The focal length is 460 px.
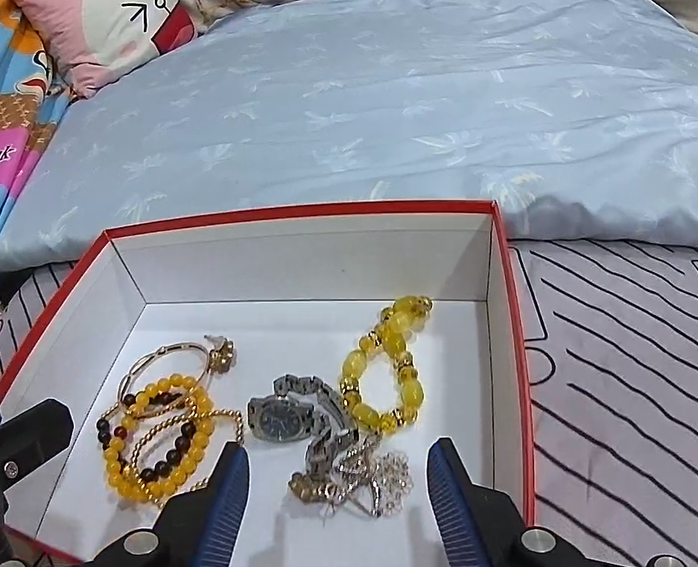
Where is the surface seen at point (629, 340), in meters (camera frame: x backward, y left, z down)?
(-0.212, -0.150, 0.026)

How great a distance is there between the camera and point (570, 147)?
0.302 m

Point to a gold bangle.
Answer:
[171, 358]

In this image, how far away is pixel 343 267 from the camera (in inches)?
9.82

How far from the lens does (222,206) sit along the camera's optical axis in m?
0.303

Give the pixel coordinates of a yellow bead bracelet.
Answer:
[387, 361]

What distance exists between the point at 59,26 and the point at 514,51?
746 mm

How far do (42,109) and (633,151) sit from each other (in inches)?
29.50

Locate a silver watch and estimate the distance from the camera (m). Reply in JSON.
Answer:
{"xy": [287, 417], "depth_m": 0.200}

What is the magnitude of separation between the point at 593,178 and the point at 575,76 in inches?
9.38

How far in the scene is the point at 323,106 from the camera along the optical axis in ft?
1.345

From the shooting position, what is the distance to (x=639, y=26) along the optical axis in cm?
64.4

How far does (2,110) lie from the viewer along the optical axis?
0.501m

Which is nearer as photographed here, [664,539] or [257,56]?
[664,539]

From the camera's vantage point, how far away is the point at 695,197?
256mm

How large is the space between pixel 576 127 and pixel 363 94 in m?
0.199

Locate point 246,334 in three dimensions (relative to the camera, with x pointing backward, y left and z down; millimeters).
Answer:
(-258, 58, 29)

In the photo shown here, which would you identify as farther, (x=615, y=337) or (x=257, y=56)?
(x=257, y=56)

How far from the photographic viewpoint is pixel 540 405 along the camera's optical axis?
0.197 meters

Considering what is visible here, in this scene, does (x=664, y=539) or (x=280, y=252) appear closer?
(x=664, y=539)

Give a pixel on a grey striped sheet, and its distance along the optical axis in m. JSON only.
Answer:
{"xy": [670, 398], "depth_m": 0.183}

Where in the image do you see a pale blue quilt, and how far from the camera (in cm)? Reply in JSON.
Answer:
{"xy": [447, 100], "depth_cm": 38.7}
